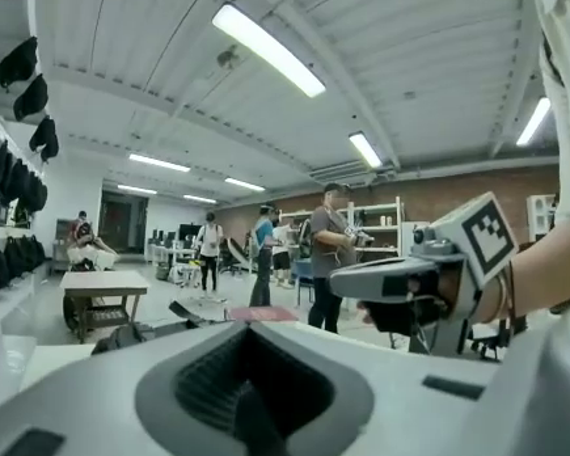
between pixel (x=362, y=119) and pixel (x=303, y=197) which is further from camera

That's pixel (x=303, y=197).

What is the depth value of pixel (x=136, y=87)?

Somewhere near 1.68 metres.

Where along the depth axis is pixel (x=286, y=57), counting from the camera?

1.29 metres, roughly.

Estimate the real-world distance between pixel (x=303, y=197) and pixel (x=392, y=195).

They're about 1.99 metres apart.

Depth ordering question: pixel (x=71, y=295) in front of pixel (x=392, y=195) relative to the camera?

Yes.

